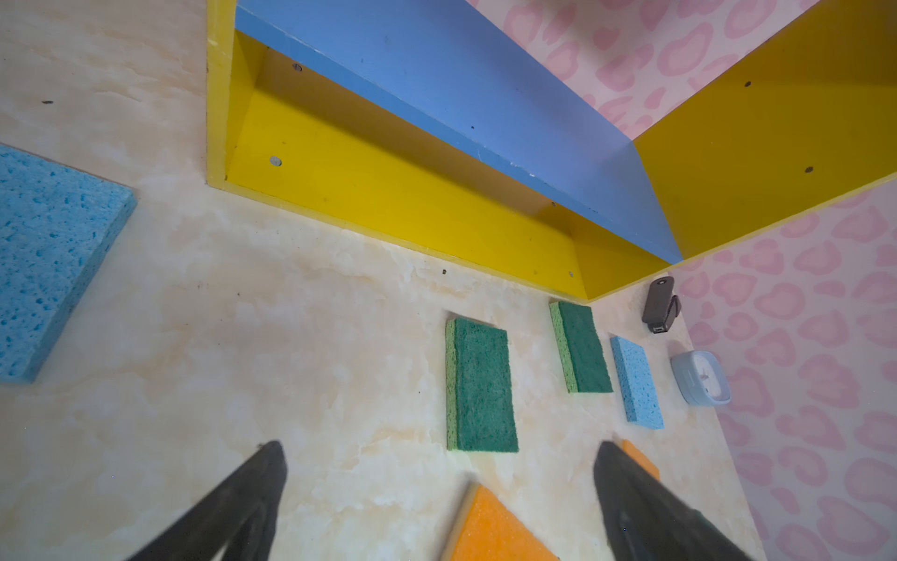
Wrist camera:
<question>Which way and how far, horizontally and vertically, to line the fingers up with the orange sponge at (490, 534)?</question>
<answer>45 millimeters right and 198 millimeters down</answer>
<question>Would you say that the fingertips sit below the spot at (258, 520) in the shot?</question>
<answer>no</answer>
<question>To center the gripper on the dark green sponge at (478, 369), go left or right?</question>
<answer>right</answer>
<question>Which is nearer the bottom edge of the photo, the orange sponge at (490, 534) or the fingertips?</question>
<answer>the orange sponge at (490, 534)</answer>
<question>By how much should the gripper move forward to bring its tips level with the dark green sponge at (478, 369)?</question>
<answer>about 182 millimeters</answer>
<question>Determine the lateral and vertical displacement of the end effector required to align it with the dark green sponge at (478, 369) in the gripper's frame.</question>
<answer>44 millimeters right and 127 millimeters down</answer>
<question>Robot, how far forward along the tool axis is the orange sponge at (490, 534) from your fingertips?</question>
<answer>about 79 millimeters</answer>
